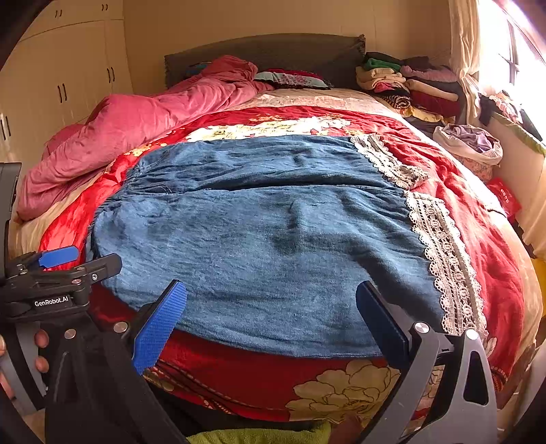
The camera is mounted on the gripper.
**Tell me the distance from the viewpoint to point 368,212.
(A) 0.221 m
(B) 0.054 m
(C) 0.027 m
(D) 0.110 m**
A

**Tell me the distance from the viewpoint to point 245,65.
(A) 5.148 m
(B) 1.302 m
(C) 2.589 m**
B

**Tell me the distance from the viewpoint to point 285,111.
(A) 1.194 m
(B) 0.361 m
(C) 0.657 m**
C

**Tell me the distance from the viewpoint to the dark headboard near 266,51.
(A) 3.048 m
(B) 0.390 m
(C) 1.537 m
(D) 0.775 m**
C

